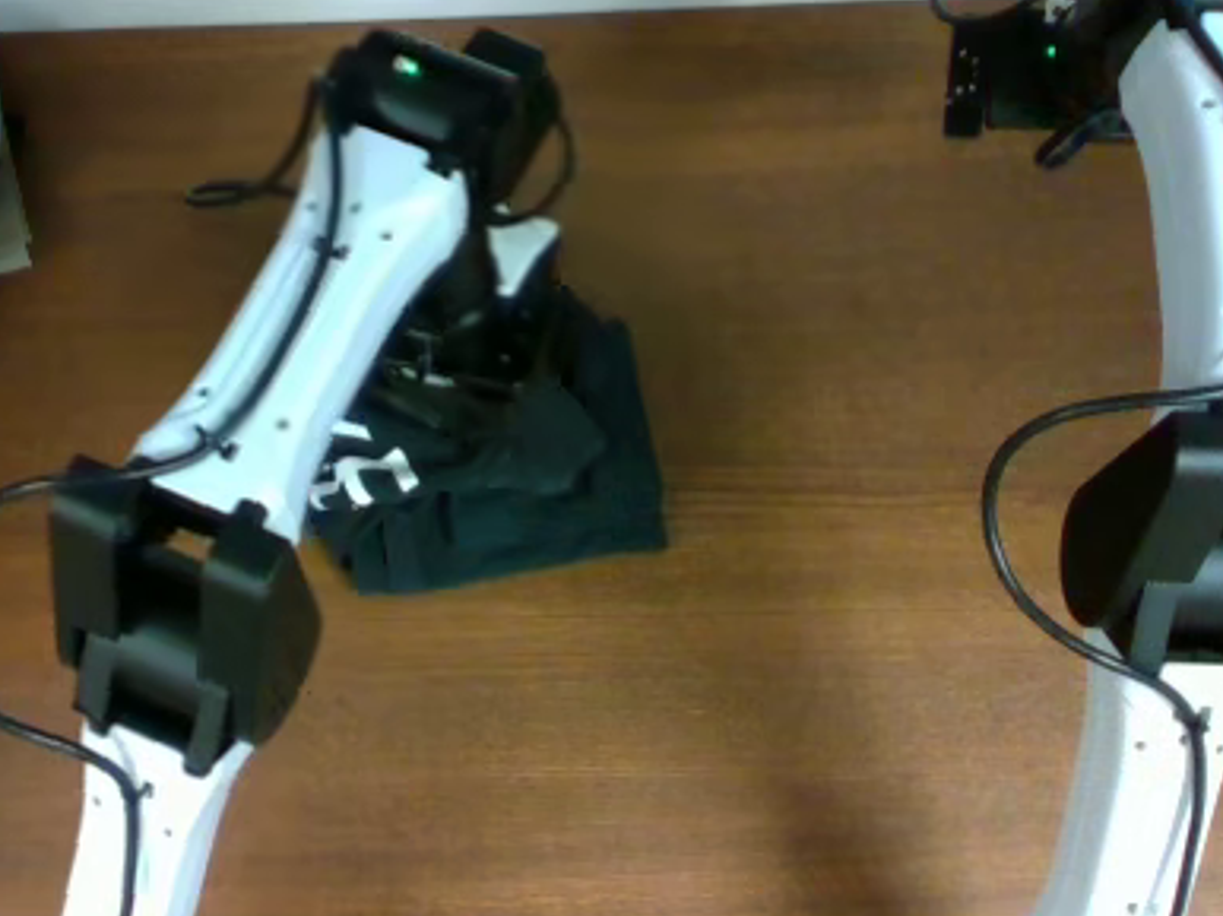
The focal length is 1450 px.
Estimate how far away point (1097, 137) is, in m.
0.806
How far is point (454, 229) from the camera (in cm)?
61.8
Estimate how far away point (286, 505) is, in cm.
53.9
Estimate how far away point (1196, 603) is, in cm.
58.8
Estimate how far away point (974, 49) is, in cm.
82.0
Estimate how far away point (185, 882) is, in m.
0.639
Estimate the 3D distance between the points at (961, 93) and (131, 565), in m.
0.535
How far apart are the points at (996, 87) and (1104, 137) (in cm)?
6.7
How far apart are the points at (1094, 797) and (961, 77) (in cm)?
40.5
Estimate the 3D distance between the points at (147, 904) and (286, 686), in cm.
12.5
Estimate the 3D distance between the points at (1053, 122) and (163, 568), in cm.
53.8
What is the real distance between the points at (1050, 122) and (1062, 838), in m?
0.382
